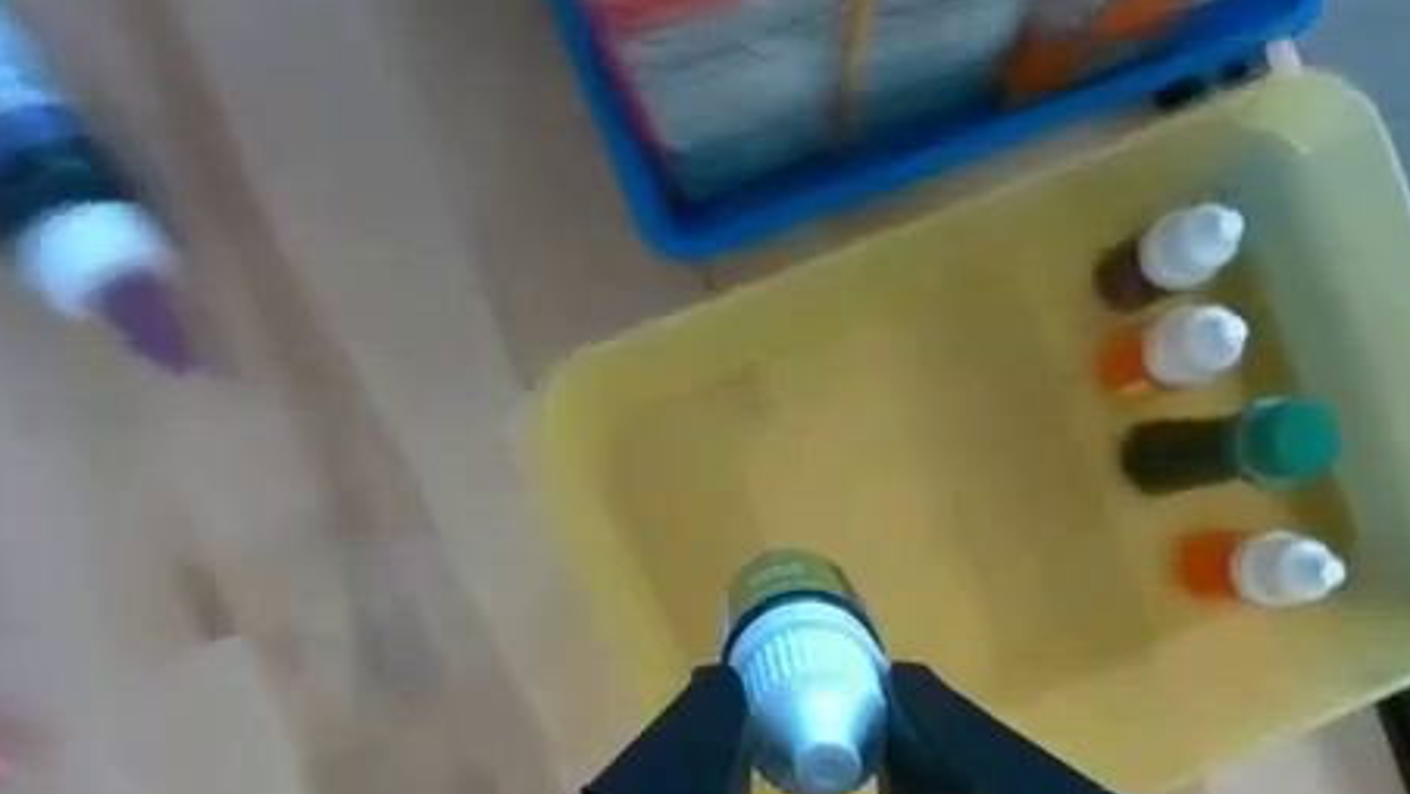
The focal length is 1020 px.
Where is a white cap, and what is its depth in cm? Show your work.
Pixel: (1189, 245)
Edges: (1164, 217), (1217, 270)
Span in pixels = sqrt((1217 - 1164)**2 + (270 - 217)**2) = 75 px
Physical span ~ 1.7 cm
Depth = focal length * physical span / span in pixels = 1020 * 1.7 / 75 = 23.1 cm
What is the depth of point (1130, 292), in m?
0.254
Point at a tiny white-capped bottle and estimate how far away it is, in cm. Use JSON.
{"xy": [1274, 570], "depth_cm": 23.2}
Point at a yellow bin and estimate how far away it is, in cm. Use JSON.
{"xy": [861, 414], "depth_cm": 26.2}
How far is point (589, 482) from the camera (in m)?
0.225
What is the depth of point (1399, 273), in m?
0.210
